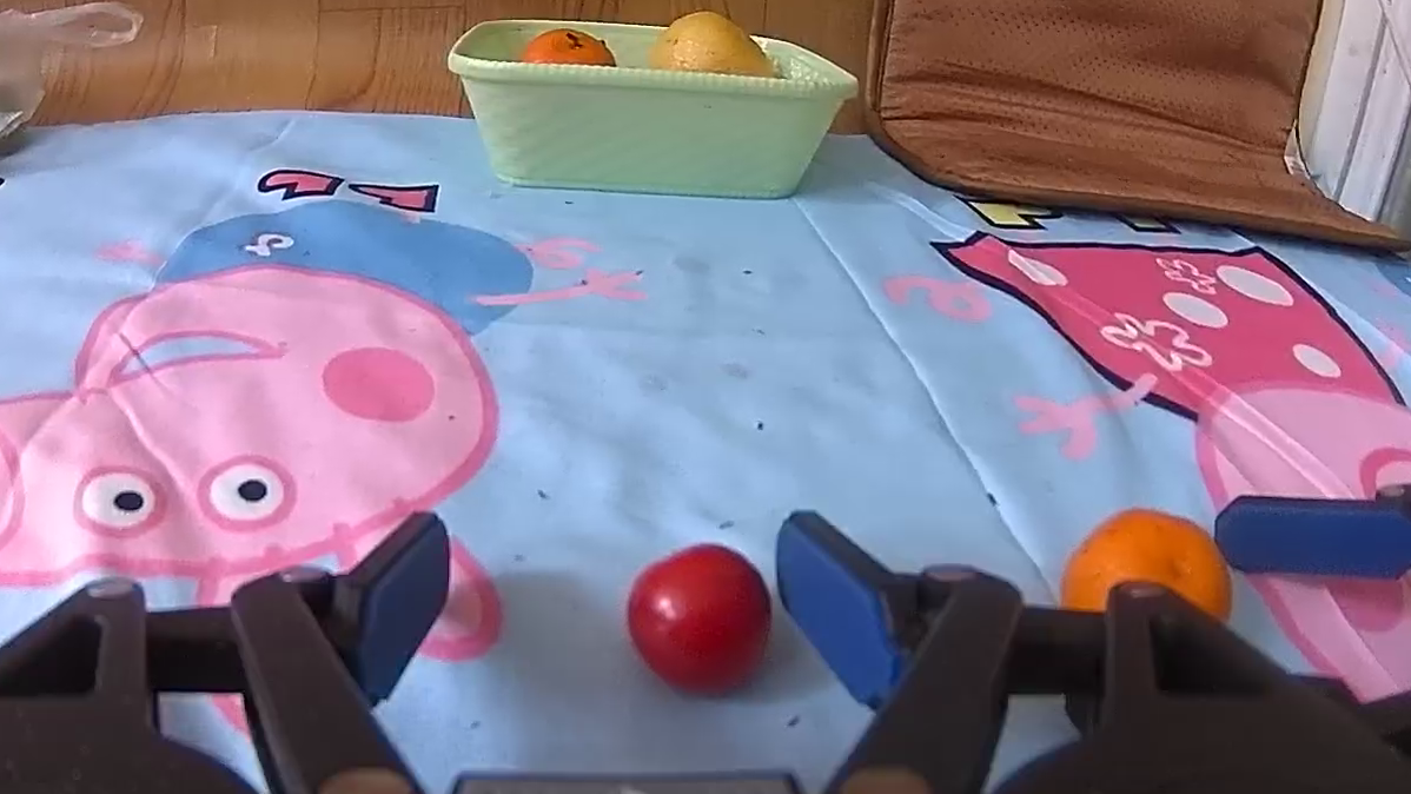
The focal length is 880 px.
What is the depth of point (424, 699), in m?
0.14
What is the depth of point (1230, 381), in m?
0.25
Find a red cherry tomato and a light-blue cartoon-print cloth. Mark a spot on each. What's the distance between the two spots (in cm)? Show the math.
Red cherry tomato: pixel (697, 604), depth ≈ 14.1 cm
Light-blue cartoon-print cloth: pixel (193, 354), depth ≈ 22.8 cm
Difference across the image ≈ 14.0 cm
Depth difference = 22.8 - 14.1 = 8.7 cm
Straight-line distance = √(difference across the image² + depth difference²) = √(14.0² + 8.7²) = 16.5 cm
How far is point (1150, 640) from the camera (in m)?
0.08
